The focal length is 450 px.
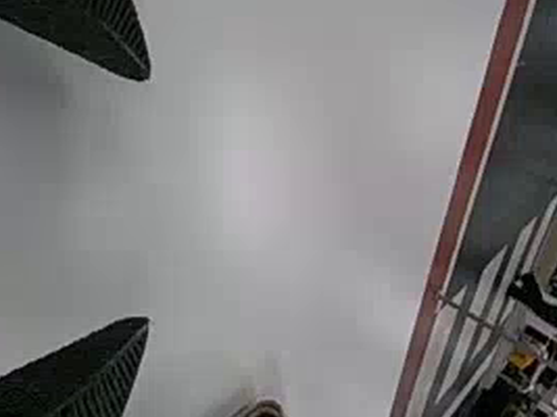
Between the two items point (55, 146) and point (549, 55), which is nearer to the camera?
point (55, 146)

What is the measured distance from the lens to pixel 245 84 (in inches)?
9.80

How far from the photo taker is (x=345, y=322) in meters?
0.477

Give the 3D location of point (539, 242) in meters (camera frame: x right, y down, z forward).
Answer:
(3.510, 0.469, 5.714)

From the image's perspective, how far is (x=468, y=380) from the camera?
621.0cm

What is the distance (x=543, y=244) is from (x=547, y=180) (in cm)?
167.1

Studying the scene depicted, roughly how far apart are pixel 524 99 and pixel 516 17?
0.856 metres

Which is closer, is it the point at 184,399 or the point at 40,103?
the point at 40,103

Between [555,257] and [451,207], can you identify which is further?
[555,257]

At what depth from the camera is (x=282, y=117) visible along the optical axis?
0.280 metres

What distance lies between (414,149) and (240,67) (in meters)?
0.232

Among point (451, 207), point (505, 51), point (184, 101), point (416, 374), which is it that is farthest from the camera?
point (416, 374)

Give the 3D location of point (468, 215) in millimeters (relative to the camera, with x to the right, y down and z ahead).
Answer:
(1419, 56, 3237)

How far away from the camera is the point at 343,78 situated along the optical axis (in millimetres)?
303

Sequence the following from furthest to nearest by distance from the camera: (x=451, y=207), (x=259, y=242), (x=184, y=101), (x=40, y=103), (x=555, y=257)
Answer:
(x=555, y=257) → (x=451, y=207) → (x=259, y=242) → (x=184, y=101) → (x=40, y=103)

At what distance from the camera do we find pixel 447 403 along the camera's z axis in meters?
5.685

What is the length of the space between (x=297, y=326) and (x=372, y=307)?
13.7cm

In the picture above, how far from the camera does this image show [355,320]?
1.617 feet

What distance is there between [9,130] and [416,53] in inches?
11.23

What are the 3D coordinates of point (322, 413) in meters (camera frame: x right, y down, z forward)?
(0.054, 0.248, 0.546)

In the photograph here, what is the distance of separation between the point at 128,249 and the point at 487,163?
323.7 cm

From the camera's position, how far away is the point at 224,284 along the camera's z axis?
0.313m

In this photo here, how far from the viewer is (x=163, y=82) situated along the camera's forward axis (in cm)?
21.5
